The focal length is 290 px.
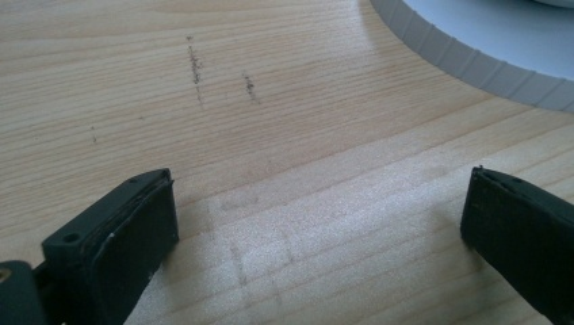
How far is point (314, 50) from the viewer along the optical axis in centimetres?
14.0

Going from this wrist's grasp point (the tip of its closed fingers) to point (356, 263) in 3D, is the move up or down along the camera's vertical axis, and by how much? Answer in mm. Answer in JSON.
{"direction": "down", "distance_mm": 27}

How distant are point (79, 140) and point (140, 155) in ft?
0.087

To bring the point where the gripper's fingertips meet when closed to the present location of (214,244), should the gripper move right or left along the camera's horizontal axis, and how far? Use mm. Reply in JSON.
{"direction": "left", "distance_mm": 35}

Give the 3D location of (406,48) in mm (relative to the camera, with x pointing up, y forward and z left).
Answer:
(56, 143, -59)

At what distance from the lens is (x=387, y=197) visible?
0.108 meters

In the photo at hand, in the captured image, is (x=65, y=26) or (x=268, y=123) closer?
(x=268, y=123)

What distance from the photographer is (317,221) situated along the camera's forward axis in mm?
103

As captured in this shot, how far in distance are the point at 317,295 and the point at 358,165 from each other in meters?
0.049

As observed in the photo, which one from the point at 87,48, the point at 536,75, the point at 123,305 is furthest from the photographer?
the point at 87,48

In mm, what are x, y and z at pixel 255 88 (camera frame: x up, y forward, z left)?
(32, 129, 13)

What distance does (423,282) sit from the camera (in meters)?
0.095

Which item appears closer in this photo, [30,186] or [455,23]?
[30,186]

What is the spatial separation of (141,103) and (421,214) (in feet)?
0.392

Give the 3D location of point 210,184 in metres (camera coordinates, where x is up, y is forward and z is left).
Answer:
(-0.008, 0.108, 0.028)

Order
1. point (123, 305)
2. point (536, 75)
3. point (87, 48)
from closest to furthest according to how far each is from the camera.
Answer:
point (123, 305), point (536, 75), point (87, 48)

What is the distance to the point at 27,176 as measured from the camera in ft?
0.352

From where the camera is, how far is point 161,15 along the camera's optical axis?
5.80 inches

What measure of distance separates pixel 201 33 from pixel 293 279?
0.121 meters

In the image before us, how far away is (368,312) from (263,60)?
111mm

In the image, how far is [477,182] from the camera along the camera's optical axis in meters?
0.074

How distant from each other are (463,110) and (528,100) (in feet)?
0.096

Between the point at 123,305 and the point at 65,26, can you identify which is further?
the point at 65,26

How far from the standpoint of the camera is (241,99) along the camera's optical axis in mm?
126

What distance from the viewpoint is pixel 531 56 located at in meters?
0.121

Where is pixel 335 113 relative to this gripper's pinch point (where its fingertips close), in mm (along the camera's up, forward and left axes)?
(27, 11, -10)

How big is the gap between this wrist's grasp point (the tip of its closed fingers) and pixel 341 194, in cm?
1.2
